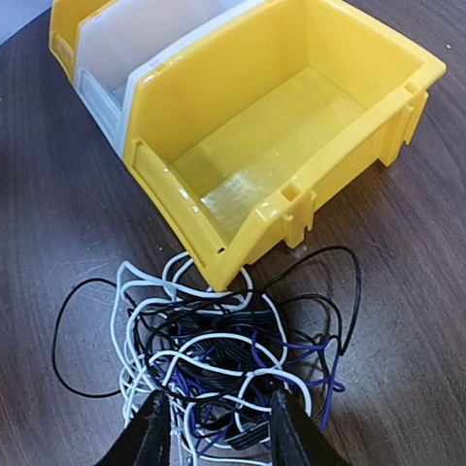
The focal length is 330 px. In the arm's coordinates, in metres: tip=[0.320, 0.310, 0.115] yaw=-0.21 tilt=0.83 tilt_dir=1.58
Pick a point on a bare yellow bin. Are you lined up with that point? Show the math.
Bare yellow bin: pixel (251, 126)
Spot straight below the gripper: (243, 392)
Error right in the picture ~ 0.007 m
Error up in the picture ~ 0.179 m
Picture right, in the arm's axes = (cos(yaw), sin(yaw)) = (cos(-0.21), sin(-0.21)) = (0.978, -0.208)
Picture up, in the arm's axes = (-sin(yaw), cos(yaw)) = (0.208, 0.978)
Move = error right * picture right + error up * picture up = 0.007 * (0.978, -0.208) + 0.179 * (0.208, 0.978) = (0.044, 0.174) m
Target = tip + move = (0.320, 0.310) + (0.044, 0.174) = (0.364, 0.484) m
Distance to move = sqrt(0.044**2 + 0.174**2) = 0.179 m
Lined up (within 0.02 m)? 0.179 >= 0.02, so no
